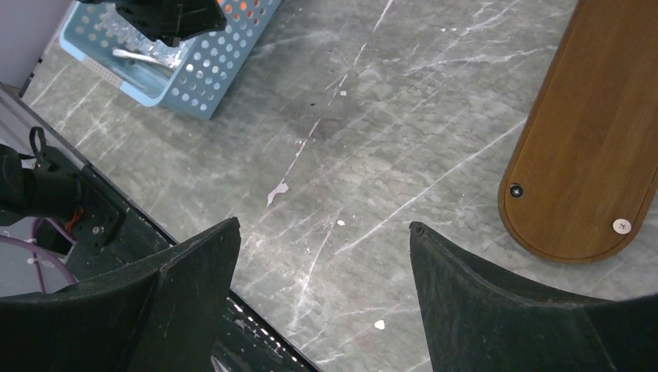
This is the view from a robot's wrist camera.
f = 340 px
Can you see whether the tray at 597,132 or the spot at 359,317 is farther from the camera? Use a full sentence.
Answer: Comparing how far the tray at 597,132 and the spot at 359,317 are from the camera, the farther is the spot at 359,317.
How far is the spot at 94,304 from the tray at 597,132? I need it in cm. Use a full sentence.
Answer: The vector from the spot at 94,304 to the tray at 597,132 has a length of 33.5 cm.
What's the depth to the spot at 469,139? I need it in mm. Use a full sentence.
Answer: Measured from the camera, the spot at 469,139 is 324 mm away.
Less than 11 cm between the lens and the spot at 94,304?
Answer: Yes.
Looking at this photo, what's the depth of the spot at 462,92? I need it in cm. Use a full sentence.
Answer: Looking through the camera, the spot at 462,92 is about 33.2 cm away.
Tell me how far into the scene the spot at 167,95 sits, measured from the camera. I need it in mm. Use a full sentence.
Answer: Relative to the camera, the spot at 167,95 sits at a depth of 351 mm.
